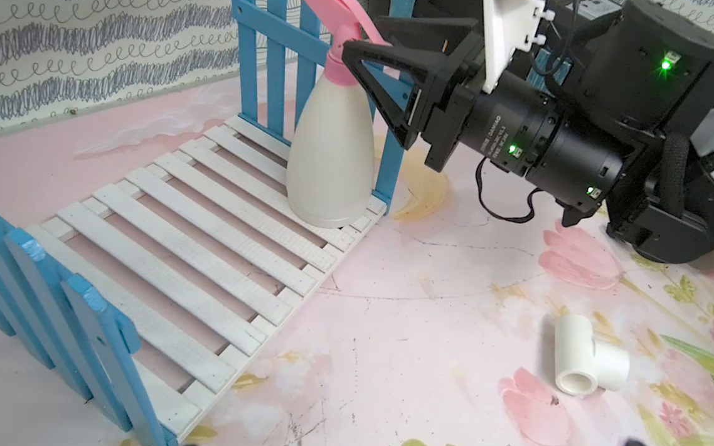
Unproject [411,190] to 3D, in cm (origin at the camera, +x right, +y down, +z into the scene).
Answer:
(7.0, -3.7, 51.4)

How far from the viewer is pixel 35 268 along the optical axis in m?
0.19

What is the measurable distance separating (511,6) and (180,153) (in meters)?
0.36

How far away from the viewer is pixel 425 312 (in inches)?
15.58

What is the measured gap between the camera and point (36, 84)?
502mm

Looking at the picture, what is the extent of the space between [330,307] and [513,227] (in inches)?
9.80

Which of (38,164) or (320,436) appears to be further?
(38,164)

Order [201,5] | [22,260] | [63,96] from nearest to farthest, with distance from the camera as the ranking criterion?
[22,260] → [63,96] → [201,5]

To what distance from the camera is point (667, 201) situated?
0.814ft

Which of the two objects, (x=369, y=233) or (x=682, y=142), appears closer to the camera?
(x=682, y=142)

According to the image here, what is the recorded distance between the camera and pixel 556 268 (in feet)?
1.51

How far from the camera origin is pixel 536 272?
45.0 centimetres

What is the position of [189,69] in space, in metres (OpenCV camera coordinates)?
(-0.221, -0.193, 0.609)

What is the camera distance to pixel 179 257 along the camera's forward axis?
15.01 inches

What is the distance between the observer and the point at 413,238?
460 millimetres

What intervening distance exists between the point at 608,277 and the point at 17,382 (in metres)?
0.54

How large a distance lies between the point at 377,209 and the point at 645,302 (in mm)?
322

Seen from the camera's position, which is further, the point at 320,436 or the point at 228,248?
the point at 228,248

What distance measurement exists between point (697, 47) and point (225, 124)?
450 mm

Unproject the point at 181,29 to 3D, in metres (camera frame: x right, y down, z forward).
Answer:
(-0.216, -0.229, 0.569)

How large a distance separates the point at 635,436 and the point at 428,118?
31.3cm

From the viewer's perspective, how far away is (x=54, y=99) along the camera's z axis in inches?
20.56

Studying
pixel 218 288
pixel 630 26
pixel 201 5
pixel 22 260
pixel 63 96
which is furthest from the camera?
pixel 201 5
